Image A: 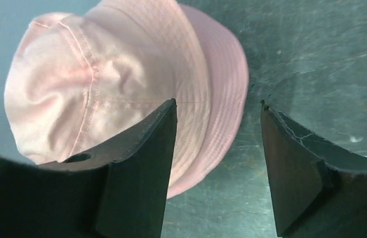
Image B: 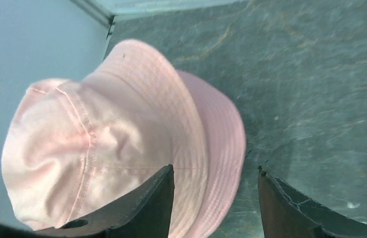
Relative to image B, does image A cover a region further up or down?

Down

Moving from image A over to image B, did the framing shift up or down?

Up

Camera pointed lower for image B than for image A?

No

